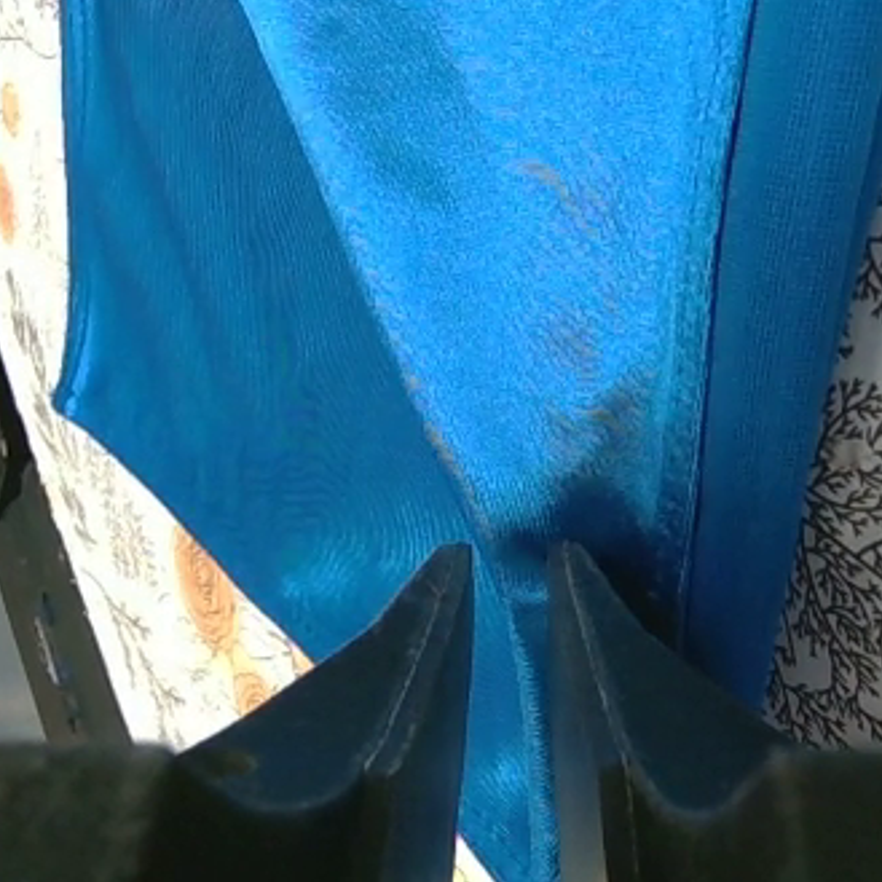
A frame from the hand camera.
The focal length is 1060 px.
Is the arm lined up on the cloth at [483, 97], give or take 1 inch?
no
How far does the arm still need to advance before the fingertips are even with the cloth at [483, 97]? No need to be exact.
Estimated 2 inches.
